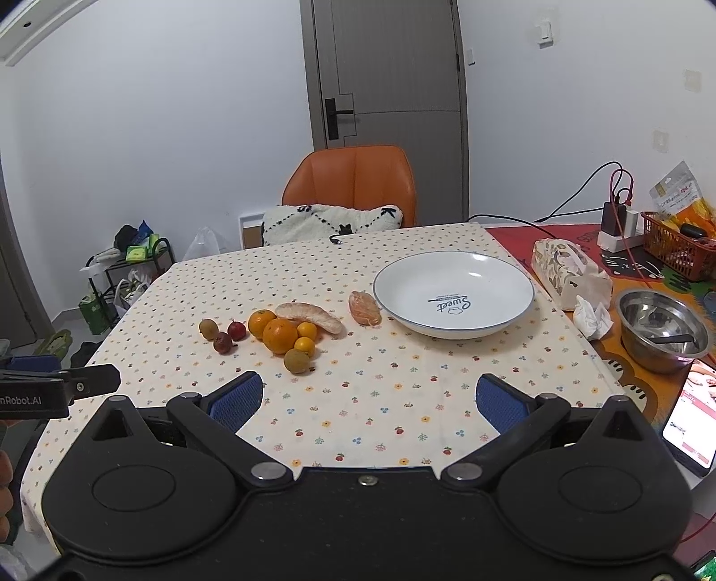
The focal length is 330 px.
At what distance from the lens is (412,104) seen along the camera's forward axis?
162.0cm

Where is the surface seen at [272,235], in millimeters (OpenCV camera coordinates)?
(-308, -192, 1040)

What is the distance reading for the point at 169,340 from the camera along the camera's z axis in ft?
1.359

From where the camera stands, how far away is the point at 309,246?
26.55 inches

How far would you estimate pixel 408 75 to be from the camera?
1535 mm

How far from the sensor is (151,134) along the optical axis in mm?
1490

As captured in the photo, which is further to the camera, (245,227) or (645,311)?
(245,227)

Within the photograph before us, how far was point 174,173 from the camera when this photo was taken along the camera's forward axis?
1.628 meters

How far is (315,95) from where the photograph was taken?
1.541 metres

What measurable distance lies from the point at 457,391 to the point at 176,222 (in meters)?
2.004

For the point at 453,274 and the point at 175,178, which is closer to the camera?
the point at 453,274

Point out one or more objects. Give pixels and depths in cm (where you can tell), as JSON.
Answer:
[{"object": "white plate", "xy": [515, 313]}, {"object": "orange chair", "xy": [354, 183], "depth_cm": 110.6}, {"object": "big orange", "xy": [280, 336], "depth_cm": 36.0}, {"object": "brown round fruit", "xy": [296, 360], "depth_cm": 33.8}]

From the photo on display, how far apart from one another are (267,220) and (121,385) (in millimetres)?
822

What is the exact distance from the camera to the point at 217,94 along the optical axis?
1463 millimetres

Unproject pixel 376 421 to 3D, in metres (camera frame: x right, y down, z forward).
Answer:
(0.007, 0.112, 0.281)

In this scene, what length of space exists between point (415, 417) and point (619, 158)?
3.028ft

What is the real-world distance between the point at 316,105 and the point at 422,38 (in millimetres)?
720

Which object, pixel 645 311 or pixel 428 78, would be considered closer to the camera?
pixel 645 311
